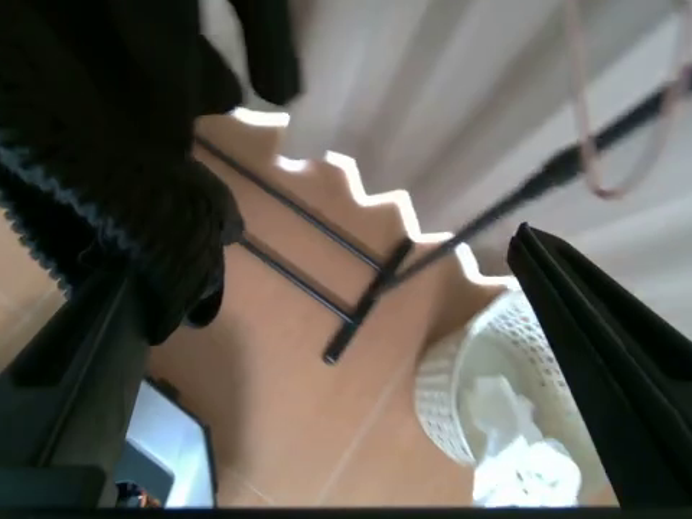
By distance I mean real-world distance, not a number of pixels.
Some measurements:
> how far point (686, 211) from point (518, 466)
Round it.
About 52 cm, straight-line.
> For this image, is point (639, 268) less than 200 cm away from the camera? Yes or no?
yes
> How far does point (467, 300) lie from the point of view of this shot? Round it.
Looks like 135 cm.
